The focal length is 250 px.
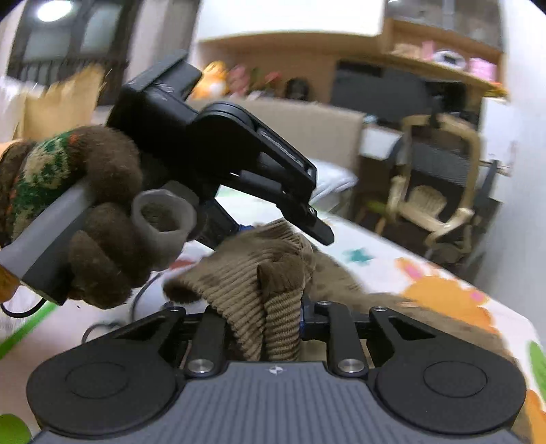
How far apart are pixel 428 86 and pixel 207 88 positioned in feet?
5.18

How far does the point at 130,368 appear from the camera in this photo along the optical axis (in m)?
0.05

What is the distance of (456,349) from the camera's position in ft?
0.17

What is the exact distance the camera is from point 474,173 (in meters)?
0.80

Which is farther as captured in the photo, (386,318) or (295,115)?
(295,115)

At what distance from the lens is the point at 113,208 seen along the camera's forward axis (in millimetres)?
110

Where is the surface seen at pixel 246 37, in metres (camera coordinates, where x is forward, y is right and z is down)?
(1.476, -0.223, -1.427)

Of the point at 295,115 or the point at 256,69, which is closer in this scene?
the point at 295,115

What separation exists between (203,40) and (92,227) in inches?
84.69

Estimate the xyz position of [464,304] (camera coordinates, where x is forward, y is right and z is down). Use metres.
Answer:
(0.292, 0.276, 0.106)

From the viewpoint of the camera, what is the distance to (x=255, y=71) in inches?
66.57

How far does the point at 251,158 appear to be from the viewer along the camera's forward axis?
14.8 centimetres

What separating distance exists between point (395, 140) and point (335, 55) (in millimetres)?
913

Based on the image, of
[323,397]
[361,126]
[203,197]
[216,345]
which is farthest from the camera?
[361,126]

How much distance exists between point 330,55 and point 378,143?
0.90m

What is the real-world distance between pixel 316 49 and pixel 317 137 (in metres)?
0.85

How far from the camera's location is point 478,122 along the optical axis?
3.723 feet

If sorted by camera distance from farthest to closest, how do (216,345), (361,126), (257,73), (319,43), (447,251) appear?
(257,73)
(319,43)
(361,126)
(447,251)
(216,345)

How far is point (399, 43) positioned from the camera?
1326mm

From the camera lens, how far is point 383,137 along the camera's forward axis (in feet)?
4.13

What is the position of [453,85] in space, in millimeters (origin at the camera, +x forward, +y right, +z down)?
(738, 726, -605)

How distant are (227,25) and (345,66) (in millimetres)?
936

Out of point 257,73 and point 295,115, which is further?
point 257,73
